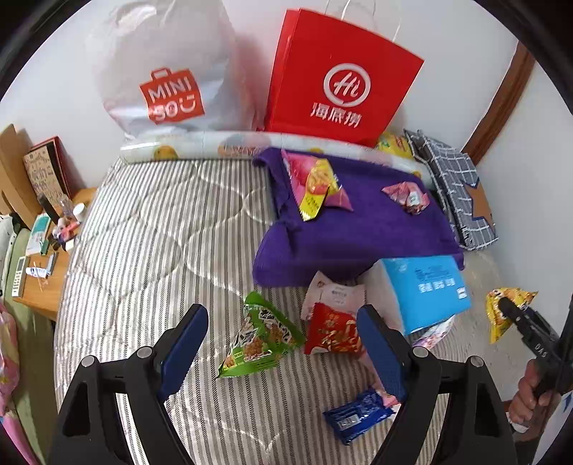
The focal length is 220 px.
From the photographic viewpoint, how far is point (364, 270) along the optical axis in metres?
0.247

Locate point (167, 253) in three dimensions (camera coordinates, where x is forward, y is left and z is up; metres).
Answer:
(0.233, 0.135, -0.007)

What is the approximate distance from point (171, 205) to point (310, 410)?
29.7cm

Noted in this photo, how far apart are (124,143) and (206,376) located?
363 mm

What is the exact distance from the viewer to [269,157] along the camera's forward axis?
30.0 cm

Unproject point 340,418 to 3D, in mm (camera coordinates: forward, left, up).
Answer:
(160, -55, -165)

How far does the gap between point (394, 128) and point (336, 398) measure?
2.006 ft

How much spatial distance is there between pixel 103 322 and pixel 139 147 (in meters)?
0.263

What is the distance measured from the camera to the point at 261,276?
8.93 inches

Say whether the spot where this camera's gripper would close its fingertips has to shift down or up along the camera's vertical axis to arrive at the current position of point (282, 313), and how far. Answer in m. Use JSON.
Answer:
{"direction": "down", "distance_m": 0.030}

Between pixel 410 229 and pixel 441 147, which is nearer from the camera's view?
pixel 410 229

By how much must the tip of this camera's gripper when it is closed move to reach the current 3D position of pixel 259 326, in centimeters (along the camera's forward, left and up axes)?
(4.0, 1.9, -2.9)

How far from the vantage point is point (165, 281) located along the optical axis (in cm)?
21.4

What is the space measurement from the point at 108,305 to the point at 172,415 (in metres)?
0.135

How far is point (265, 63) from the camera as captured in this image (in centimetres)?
31.2

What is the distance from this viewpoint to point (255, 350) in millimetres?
152

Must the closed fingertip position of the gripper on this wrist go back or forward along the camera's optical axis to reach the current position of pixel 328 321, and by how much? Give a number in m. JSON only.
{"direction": "forward", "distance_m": 0.068}

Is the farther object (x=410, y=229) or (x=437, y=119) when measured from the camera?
(x=437, y=119)

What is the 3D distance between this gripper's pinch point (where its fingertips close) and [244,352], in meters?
0.062

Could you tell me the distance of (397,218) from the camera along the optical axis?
34.5cm

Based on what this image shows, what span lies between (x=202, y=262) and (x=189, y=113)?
0.229 m

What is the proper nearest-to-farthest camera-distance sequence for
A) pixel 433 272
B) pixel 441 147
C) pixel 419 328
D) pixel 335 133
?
pixel 419 328
pixel 433 272
pixel 335 133
pixel 441 147

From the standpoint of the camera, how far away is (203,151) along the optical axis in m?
0.304

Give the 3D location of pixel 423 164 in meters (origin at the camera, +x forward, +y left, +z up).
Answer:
(0.423, -0.340, 0.203)

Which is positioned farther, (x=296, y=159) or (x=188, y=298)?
(x=296, y=159)

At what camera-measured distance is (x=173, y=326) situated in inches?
7.52

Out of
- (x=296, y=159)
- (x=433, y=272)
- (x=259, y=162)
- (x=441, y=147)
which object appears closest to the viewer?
(x=433, y=272)
